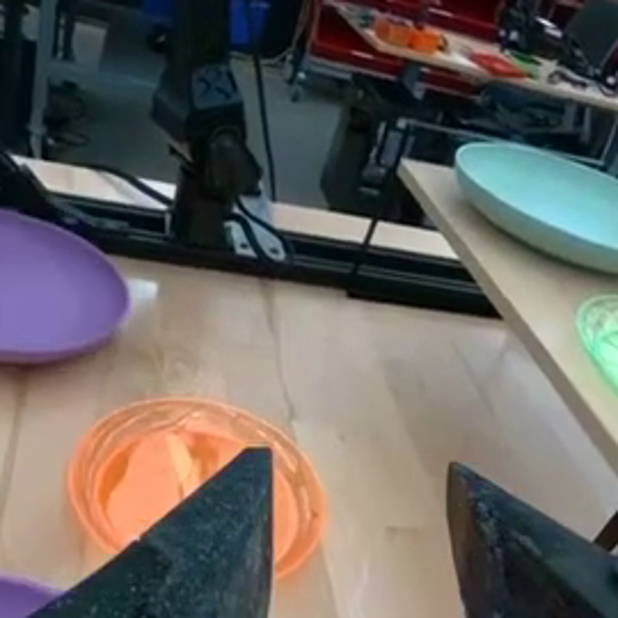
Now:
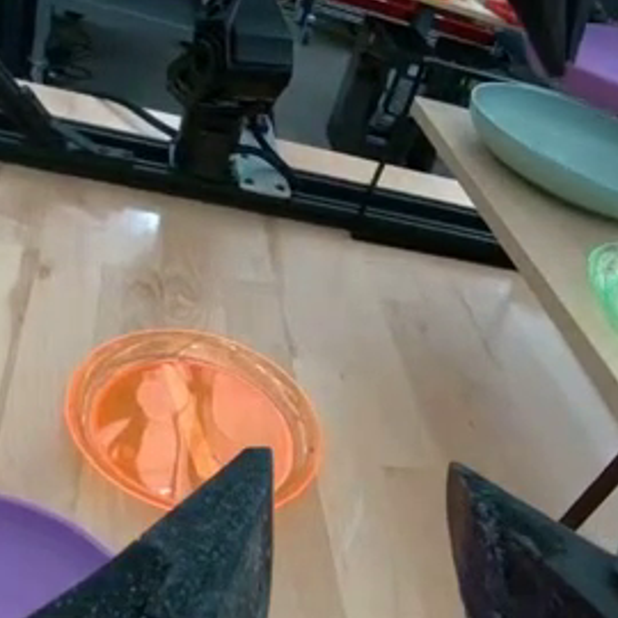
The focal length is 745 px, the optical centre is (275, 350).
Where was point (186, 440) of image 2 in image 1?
hidden
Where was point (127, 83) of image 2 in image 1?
[122, 150]
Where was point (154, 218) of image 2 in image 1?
[152, 287]
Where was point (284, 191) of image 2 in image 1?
[279, 254]
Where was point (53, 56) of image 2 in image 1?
[51, 123]
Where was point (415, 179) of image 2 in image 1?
[407, 235]
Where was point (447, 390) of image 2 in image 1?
[448, 446]
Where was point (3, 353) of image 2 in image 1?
[7, 430]
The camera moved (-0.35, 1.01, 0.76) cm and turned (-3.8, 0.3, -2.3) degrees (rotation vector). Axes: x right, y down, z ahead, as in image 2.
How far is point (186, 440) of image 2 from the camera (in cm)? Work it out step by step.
In image 1: hidden, so can't triangulate
Estimated depth ≈ 43.9 cm
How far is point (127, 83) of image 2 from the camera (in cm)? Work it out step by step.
In image 1: (122, 150)
Lens distortion: small
Corrected for the turn = (122, 150) rotated by (3.8, -0.3, 2.3) degrees = (124, 89)
Shift in y = 89 - 83 = 6 px, too small to triangulate
Estimated depth ≈ 289.2 cm
